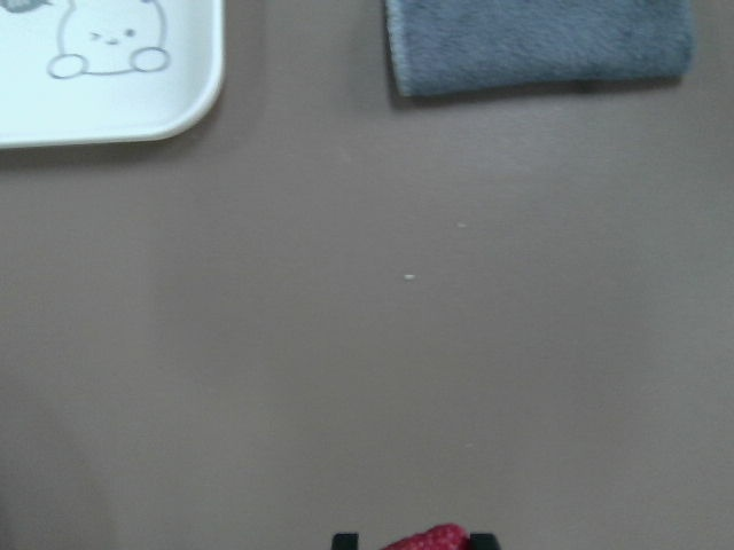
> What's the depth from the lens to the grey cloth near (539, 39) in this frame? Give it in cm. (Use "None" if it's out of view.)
21.7 centimetres
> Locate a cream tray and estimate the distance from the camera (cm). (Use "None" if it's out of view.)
(104, 69), 25.2 centimetres
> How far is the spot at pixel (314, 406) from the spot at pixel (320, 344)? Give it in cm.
2.6 centimetres
